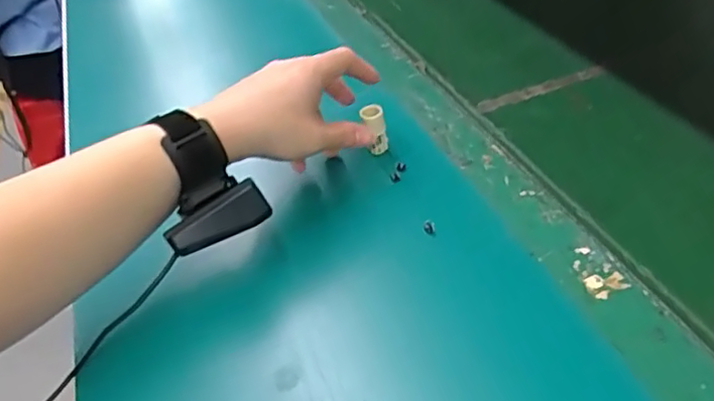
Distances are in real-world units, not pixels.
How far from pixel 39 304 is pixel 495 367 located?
282 millimetres

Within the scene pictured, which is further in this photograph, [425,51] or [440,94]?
[425,51]

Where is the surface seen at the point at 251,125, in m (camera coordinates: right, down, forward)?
(-0.072, -0.052, 0.436)

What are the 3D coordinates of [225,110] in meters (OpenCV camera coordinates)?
(-0.088, -0.060, 0.423)

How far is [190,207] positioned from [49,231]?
8.7cm

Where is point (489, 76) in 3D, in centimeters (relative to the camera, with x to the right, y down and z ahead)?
(14.1, -13.2, 67.5)

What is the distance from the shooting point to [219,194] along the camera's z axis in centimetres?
42.8

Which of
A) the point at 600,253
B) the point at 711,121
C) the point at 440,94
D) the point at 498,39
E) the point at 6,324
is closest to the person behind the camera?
the point at 6,324

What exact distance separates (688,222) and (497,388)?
0.661 ft

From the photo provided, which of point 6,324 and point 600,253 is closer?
point 6,324

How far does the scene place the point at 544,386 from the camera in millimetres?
375

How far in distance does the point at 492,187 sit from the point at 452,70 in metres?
0.245

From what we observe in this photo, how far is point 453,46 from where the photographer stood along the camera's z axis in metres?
0.707

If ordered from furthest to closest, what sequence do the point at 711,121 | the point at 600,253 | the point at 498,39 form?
the point at 711,121
the point at 498,39
the point at 600,253

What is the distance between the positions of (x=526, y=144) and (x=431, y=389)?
8.89 inches

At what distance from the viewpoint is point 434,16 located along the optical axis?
75.7 centimetres

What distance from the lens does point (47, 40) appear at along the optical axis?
1.292 m

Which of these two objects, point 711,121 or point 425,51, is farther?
point 711,121

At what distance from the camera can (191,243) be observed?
1.378 ft

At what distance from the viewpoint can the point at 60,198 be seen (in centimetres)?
37.7

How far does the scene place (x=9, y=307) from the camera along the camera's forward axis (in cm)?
37.4

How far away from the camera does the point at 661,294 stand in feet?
1.284

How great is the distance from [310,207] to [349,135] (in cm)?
7.3
